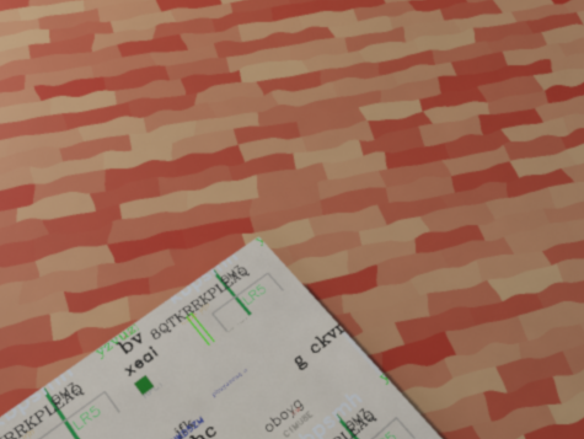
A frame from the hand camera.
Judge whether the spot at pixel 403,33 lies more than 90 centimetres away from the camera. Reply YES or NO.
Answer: NO.
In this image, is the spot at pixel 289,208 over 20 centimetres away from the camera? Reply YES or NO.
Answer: YES.
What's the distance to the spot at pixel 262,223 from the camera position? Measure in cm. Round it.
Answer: 32 centimetres.
